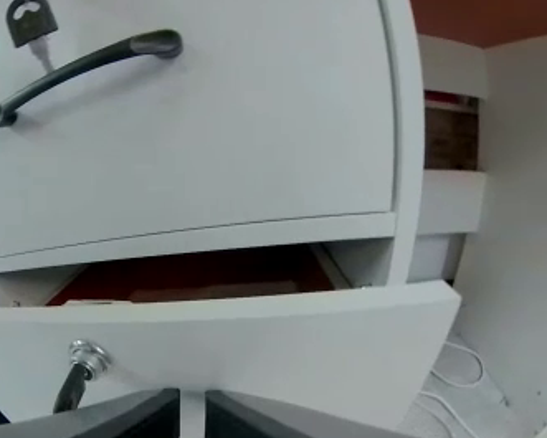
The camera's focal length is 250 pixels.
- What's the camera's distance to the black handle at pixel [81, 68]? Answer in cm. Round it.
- roughly 8 cm
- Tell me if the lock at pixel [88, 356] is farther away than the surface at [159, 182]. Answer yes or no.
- no
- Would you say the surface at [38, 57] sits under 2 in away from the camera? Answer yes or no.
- no
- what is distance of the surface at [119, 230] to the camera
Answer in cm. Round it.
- roughly 12 cm
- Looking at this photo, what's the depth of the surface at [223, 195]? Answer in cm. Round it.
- roughly 12 cm
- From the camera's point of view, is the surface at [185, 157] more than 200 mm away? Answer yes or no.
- no
